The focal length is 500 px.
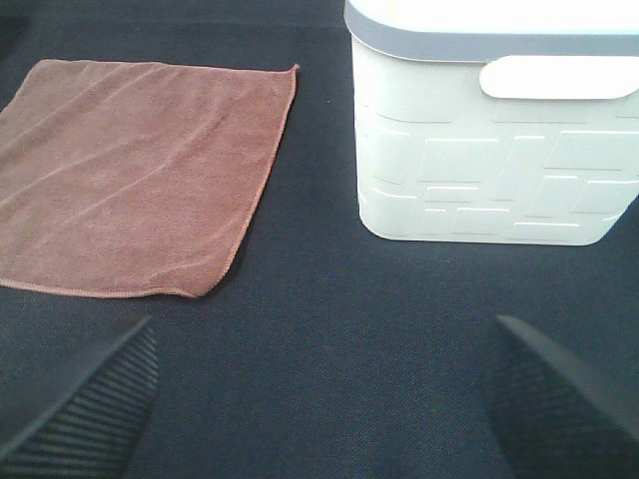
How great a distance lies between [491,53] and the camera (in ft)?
0.912

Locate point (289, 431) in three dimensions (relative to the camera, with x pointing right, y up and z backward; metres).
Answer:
(-0.021, -0.145, -0.347)

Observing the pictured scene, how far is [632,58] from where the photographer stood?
27.2 centimetres

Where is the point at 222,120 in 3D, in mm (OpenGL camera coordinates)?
(-110, 115, -564)

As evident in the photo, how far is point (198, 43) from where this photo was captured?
667 mm

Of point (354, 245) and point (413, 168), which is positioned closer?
point (413, 168)

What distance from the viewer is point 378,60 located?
301mm

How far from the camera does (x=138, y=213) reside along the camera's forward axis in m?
0.476

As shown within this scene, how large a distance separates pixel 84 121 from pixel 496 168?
0.445m

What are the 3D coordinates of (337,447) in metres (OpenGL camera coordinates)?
(0.012, -0.152, -0.340)

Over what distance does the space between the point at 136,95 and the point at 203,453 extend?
421 millimetres

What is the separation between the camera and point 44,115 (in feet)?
1.875

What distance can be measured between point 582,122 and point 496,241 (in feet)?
0.482

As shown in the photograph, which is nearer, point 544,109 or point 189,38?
point 544,109

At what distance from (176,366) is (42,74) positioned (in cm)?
44.7

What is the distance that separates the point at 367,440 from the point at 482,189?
201mm

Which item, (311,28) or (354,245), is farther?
(311,28)

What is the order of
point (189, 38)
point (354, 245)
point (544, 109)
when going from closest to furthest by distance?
1. point (544, 109)
2. point (354, 245)
3. point (189, 38)

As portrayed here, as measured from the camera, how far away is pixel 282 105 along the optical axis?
581 mm

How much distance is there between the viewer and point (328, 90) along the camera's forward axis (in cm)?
59.9

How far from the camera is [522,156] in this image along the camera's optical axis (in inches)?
13.84

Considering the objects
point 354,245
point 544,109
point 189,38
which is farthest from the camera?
point 189,38

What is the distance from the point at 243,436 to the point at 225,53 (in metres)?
0.483
